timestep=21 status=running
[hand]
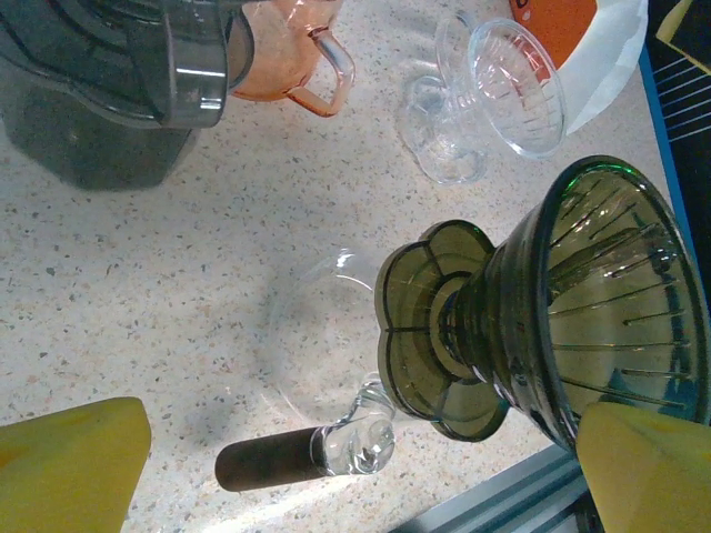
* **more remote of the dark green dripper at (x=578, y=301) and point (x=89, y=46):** the dark green dripper at (x=578, y=301)
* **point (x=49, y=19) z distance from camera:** 13.7 cm
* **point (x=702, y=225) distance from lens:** 62.9 cm
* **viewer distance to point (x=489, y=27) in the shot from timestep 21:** 30.0 cm
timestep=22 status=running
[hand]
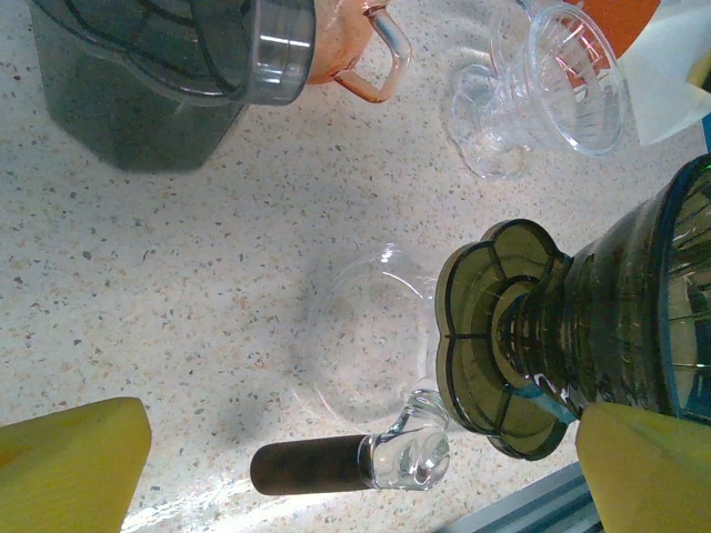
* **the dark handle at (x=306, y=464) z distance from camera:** 17.5 cm
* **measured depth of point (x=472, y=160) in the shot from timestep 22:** 33.7 cm
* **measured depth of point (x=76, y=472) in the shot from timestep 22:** 7.2 cm
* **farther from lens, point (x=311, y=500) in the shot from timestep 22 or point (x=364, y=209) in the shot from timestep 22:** point (x=364, y=209) in the shot from timestep 22
